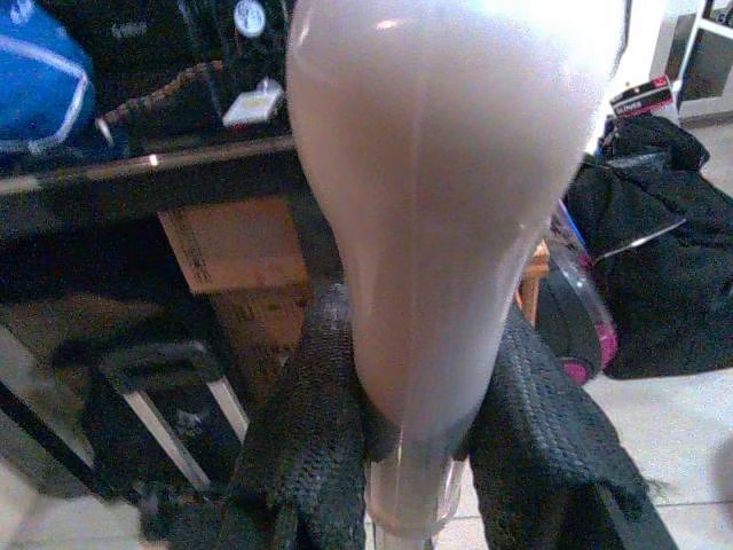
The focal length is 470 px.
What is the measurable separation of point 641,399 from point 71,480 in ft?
3.975

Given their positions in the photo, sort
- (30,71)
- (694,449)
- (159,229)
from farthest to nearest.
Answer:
1. (694,449)
2. (159,229)
3. (30,71)

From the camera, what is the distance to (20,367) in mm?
853

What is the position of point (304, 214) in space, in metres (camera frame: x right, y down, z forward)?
(-0.078, -0.073, 0.548)

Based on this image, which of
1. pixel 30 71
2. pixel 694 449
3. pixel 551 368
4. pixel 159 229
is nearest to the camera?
pixel 551 368

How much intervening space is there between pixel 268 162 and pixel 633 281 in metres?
0.719

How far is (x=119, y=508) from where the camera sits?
3.077 feet

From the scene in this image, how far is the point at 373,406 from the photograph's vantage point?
6.8cm

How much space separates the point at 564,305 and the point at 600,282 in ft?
0.291

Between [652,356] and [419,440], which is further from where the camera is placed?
[652,356]

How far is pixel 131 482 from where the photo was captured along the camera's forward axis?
35.76 inches

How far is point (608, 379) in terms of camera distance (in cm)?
100.4

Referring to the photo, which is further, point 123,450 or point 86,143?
point 123,450

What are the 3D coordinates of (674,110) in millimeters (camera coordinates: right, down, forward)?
(790, -433, 1196)

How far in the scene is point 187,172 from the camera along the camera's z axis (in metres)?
0.517

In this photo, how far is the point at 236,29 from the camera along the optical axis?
750mm

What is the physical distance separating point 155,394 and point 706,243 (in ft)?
3.298

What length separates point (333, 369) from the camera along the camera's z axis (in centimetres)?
6.6

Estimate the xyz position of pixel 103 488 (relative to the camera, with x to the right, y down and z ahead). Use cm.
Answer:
(-54.5, 43.2, 94.0)

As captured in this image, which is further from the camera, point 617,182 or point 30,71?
point 617,182

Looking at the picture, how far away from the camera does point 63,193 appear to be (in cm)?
53.8

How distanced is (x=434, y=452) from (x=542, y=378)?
2.1 centimetres

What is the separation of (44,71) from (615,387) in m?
1.125
